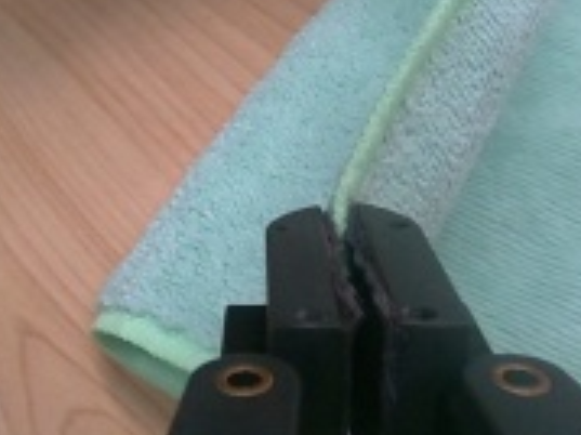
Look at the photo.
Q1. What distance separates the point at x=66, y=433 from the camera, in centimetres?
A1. Roughly 17.0 centimetres.

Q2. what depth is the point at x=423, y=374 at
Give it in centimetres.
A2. Roughly 7.5 centimetres.

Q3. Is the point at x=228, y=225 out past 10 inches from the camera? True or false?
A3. False.

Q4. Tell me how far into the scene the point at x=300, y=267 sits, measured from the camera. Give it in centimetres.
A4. Roughly 9.1 centimetres.

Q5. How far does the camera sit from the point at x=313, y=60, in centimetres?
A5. Roughly 21.0 centimetres.

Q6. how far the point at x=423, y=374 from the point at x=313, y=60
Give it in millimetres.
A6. Roughly 149 millimetres.

